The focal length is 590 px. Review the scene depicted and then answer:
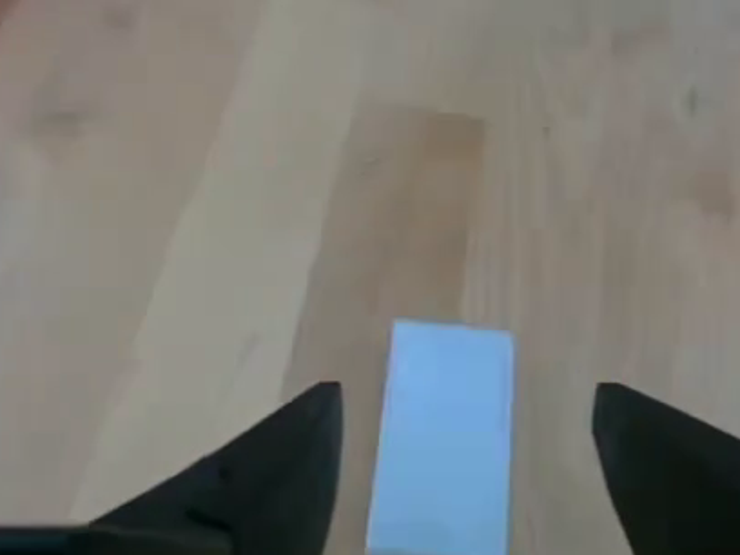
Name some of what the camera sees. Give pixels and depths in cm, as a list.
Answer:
- white block (445, 443): 14.4 cm

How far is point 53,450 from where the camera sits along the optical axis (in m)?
0.164

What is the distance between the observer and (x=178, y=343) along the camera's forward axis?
0.582 feet

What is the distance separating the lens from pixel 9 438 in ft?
0.543

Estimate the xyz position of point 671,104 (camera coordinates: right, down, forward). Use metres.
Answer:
(0.116, -0.066, 0.219)

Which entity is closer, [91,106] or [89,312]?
[89,312]

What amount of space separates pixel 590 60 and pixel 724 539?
205 millimetres

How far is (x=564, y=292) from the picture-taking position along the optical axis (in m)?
0.184

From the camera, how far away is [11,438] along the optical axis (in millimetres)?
166

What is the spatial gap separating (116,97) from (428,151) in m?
0.113

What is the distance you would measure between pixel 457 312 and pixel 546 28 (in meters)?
0.132

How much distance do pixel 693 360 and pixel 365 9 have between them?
0.179 metres

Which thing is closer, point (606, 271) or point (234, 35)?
point (606, 271)

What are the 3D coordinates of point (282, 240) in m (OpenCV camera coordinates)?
(-0.028, -0.012, 0.193)

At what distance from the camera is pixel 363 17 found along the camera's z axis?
0.779 ft

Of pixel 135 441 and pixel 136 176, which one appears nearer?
pixel 135 441

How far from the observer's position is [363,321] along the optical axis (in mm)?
180

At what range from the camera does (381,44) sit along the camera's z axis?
0.758ft
